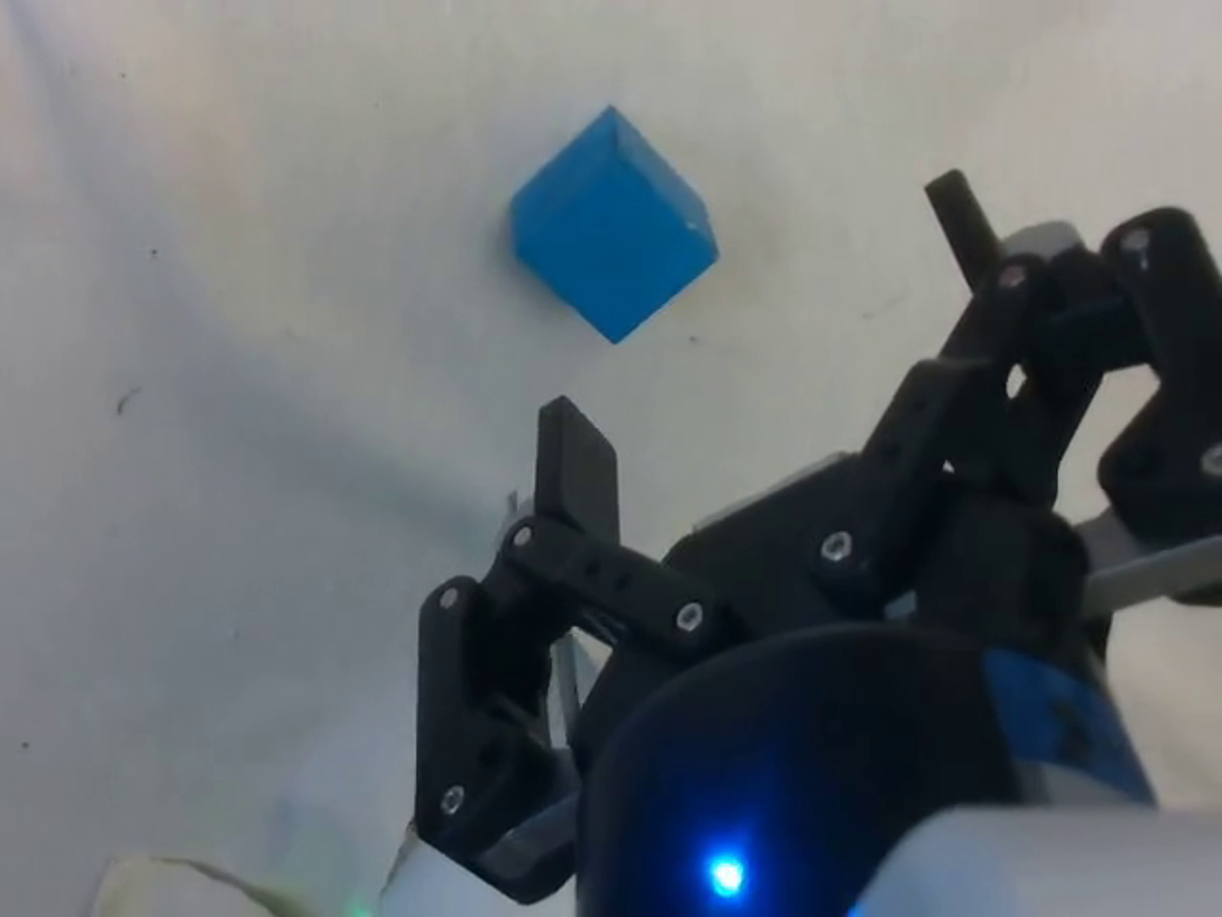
Question: Estimate the blue cube's real width, not how big it looks in the image. Give it in cm. Reply in plain English.
Answer: The estimated width of the blue cube is 5.9 centimetres.

Question: How far is the blue cube from where the picture was taken in cm? Reply in plain English.
Answer: The distance from the camera to the blue cube is 37.6 centimetres.

